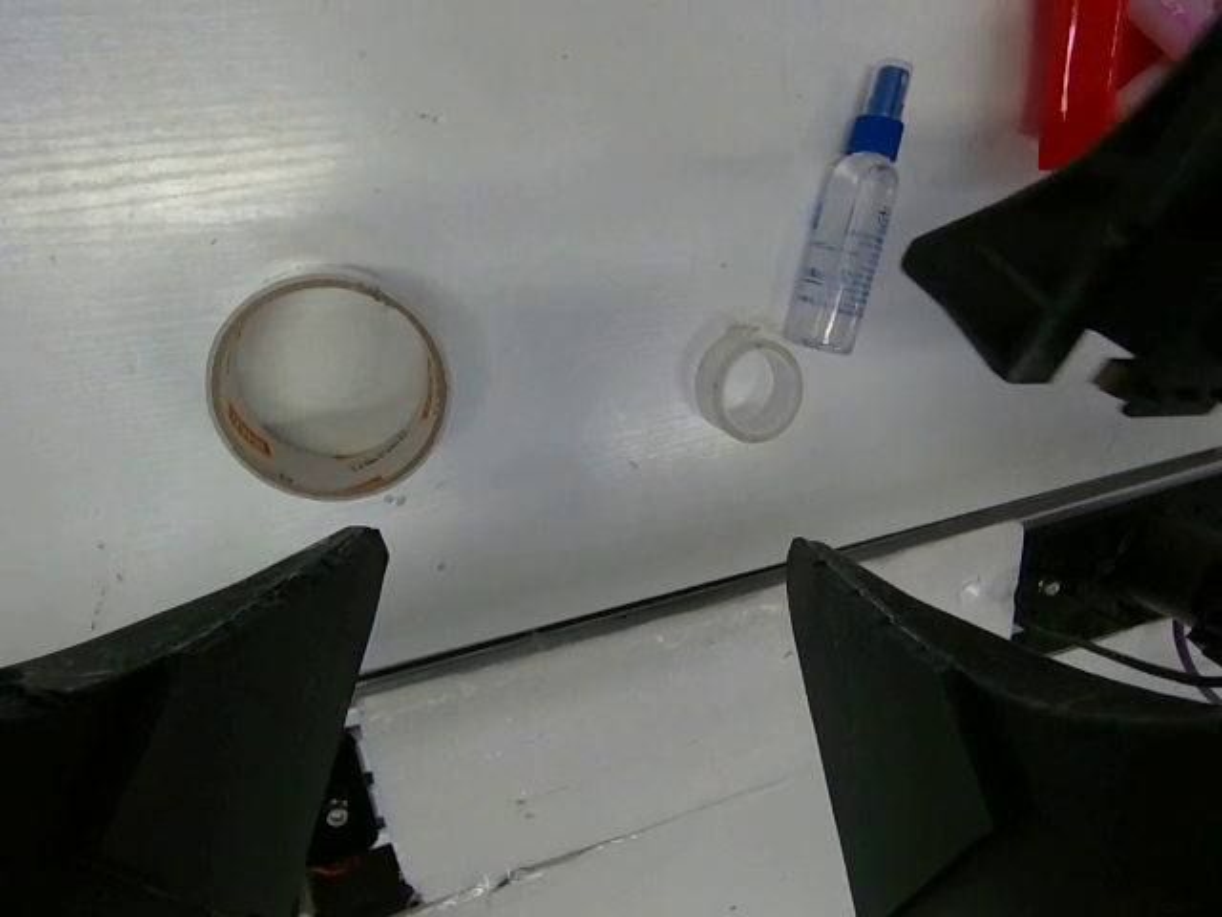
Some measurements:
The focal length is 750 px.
Q1. Does the blue-capped bottle located at x=850, y=220 measure wider than 0.02 m across? Return JSON.
A1. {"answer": true}

Q2. Which of the two, the blue-capped bottle located at x=850, y=220 or the beige tape roll located at x=319, y=476, is further from the camera? Return JSON.
A2. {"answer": "blue-capped bottle"}

Q3. Measure the straight-line distance from the beige tape roll located at x=319, y=476 to the blue-capped bottle located at x=850, y=220. Use m. A rough figure will do. Return JSON.
A3. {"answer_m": 0.26}

Q4. Tell me how long the blue-capped bottle located at x=850, y=220 is, end to end. Use m. A rough figure will do. Return JSON.
A4. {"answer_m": 0.13}

